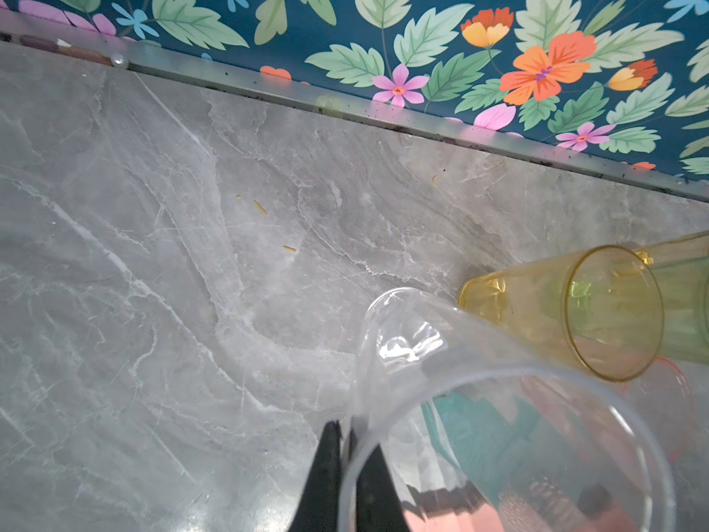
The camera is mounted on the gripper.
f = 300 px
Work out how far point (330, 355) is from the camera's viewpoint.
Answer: ~0.291 metres.
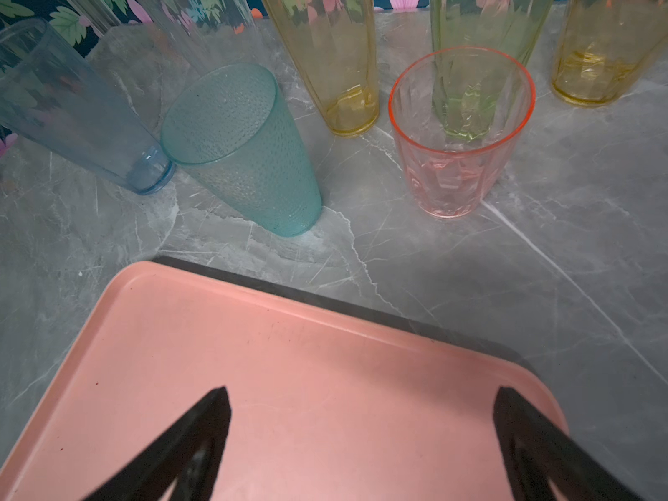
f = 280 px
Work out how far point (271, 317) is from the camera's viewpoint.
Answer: ~0.241 metres.
